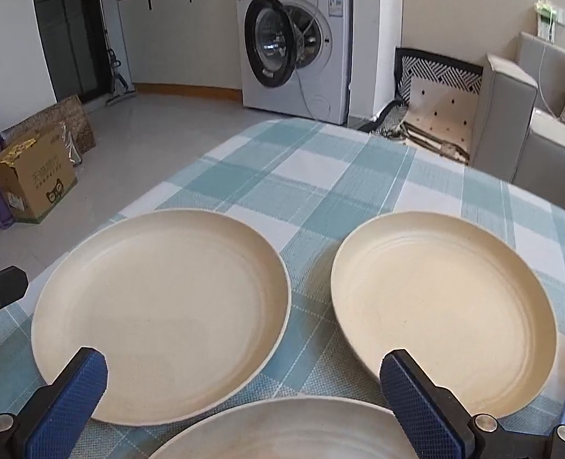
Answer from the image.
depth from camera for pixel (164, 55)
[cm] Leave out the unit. 205.2
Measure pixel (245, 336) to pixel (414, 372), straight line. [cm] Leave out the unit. 14.8
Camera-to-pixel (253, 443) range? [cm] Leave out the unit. 15.1
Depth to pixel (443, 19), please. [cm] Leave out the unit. 146.1
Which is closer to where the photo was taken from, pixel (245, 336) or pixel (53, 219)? pixel (245, 336)
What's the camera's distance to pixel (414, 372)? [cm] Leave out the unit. 8.9
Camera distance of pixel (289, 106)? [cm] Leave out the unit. 171.4
